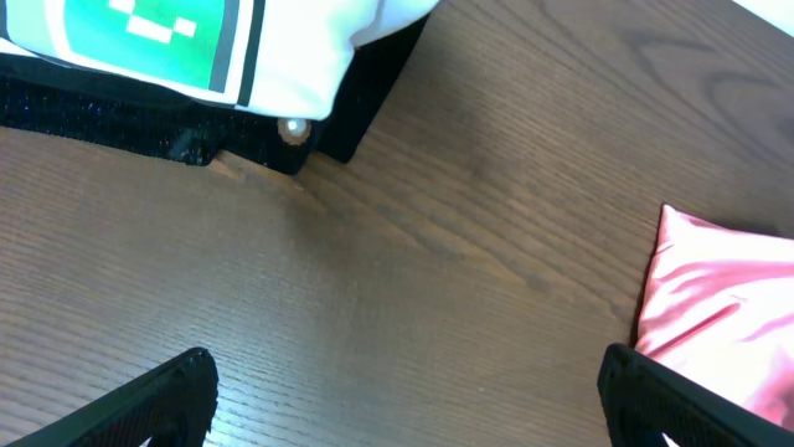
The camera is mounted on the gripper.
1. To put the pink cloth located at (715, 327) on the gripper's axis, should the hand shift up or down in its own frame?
Down.
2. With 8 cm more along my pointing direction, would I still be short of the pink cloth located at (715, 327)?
Yep.
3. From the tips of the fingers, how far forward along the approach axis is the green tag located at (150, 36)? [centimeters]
Approximately 13.6 cm.
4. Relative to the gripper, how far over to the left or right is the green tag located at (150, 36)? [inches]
4.6 in to the left.
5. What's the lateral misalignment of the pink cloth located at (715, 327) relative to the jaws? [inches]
10.6 in to the right.
